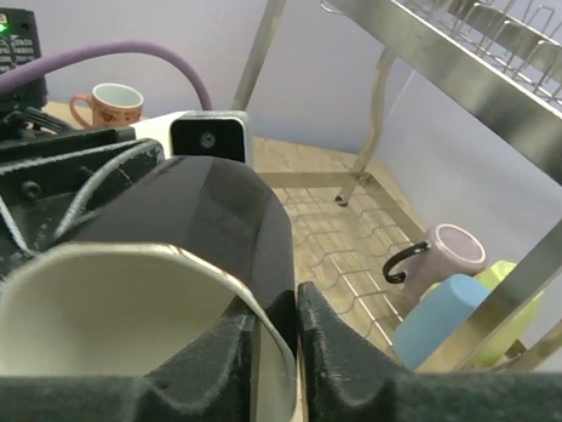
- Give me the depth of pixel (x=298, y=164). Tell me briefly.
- Estimated at 0.892 m.
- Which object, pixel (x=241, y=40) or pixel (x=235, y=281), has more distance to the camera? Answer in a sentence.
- Pixel (x=241, y=40) is the farther one.
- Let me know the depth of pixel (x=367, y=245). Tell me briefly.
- Maybe 0.758 m.
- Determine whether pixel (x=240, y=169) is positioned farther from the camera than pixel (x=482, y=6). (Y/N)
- N.
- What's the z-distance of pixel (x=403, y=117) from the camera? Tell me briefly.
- 0.971 m, roughly.
